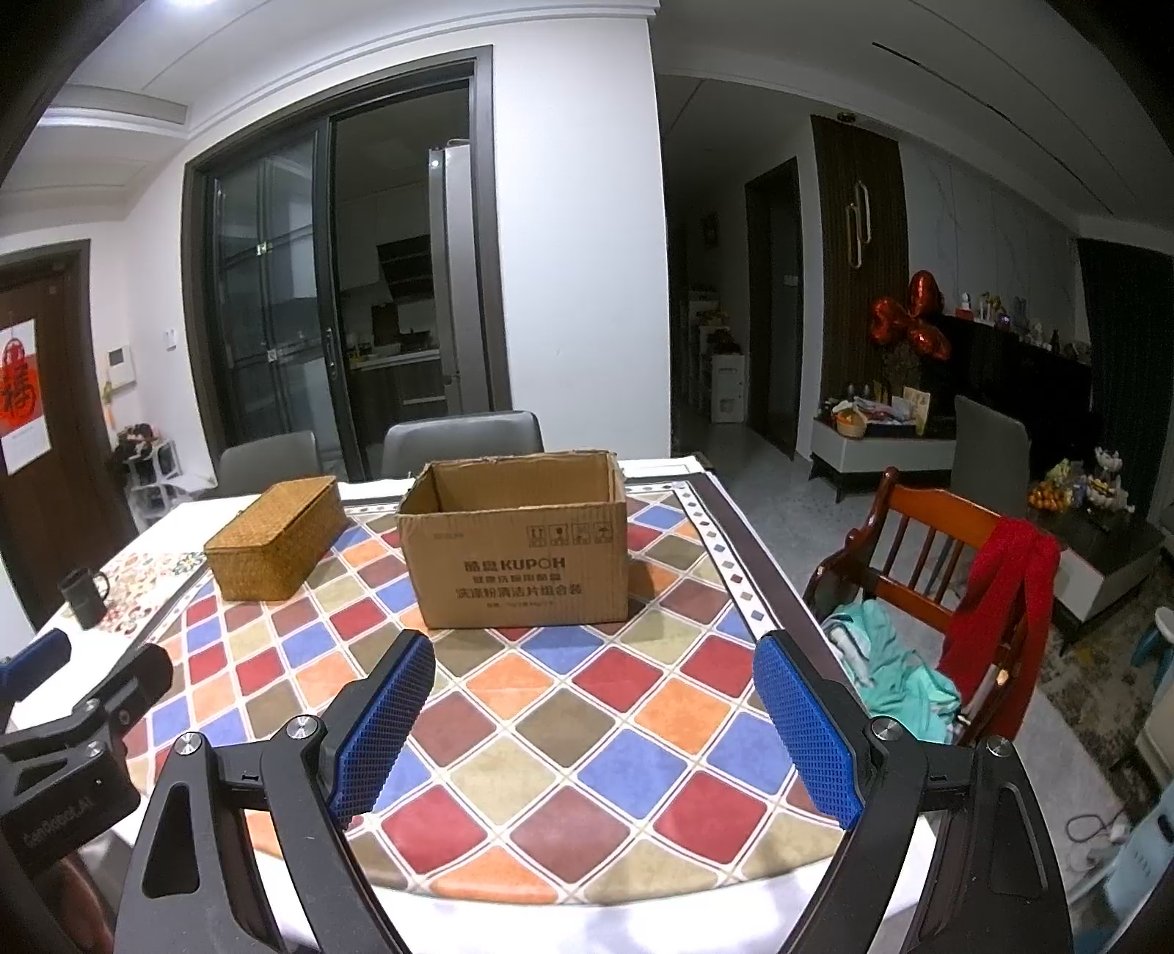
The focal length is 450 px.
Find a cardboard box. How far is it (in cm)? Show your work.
Pixel: (507, 541)
Edges: (402, 547), (625, 535)
Span in pixels = √((625 - 402)² + (547 - 535)²) = 223 px
Real span ≈ 22.3 cm
Depth = focal length · real span / span in pixels = 450 · 22.3 / 223 = 45.0 cm
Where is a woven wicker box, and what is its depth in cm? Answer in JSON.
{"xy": [279, 538], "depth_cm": 52.0}
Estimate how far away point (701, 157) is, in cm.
276.5
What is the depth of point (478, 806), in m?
0.285
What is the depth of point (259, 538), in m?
0.503
